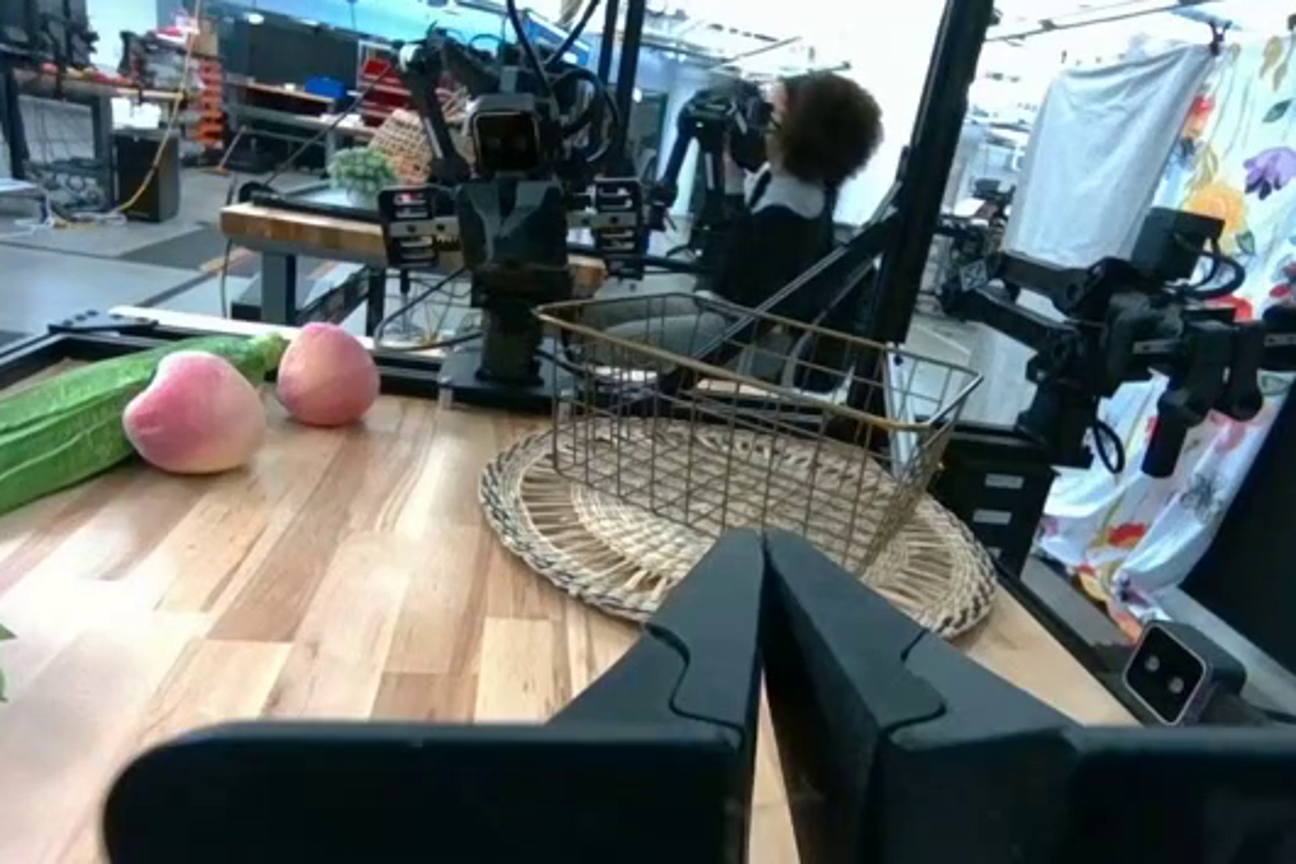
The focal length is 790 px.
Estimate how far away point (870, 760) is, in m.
0.061
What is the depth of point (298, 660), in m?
0.364
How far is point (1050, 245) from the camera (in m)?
2.962
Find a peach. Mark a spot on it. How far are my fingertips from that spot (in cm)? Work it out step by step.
Where the fingertips would meet: at (773, 569), depth ~ 11.0 cm
Peach: at (194, 421), depth ~ 49.0 cm
Ahead = object depth - fingertip depth = 49.0 - 11.0 = 38.0 cm
Right of the fingertips ~ -32.7 cm
Down from the fingertips ~ -2.5 cm
Distance = sqrt(ahead**2 + right**2 + down**2) = sqrt(38.0**2 + (-32.7)**2 + (-2.5)**2) = 50.2 cm
